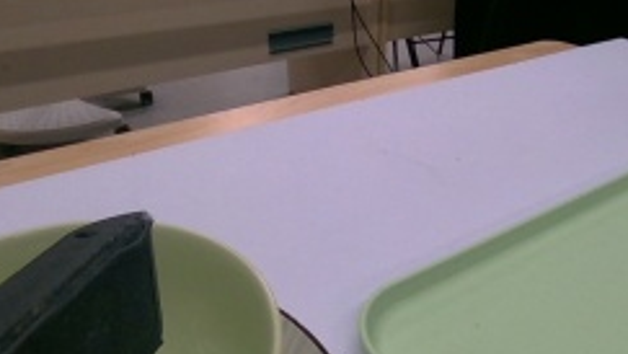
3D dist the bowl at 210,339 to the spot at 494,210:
0.205m
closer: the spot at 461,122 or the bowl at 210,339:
the bowl at 210,339
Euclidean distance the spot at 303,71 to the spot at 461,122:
1.547m
